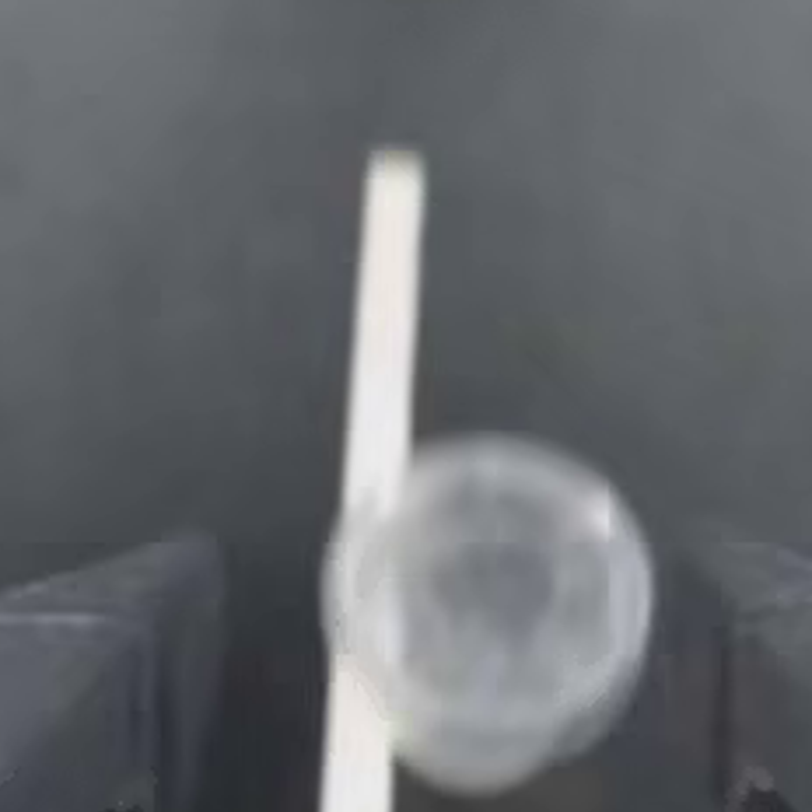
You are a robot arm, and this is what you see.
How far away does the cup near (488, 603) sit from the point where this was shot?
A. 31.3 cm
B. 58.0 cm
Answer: A
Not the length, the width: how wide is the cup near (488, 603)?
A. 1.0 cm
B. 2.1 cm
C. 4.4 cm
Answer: C
